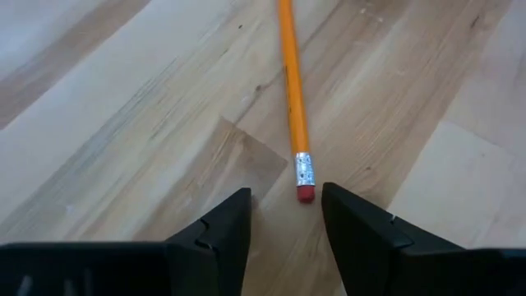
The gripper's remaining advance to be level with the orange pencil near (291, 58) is 5 cm.
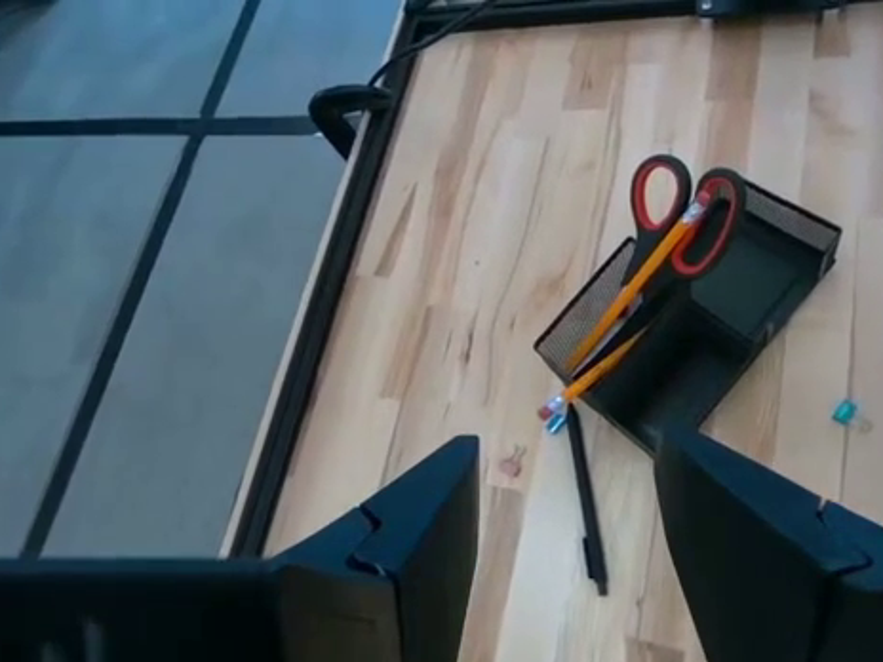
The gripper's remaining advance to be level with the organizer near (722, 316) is 36 cm.
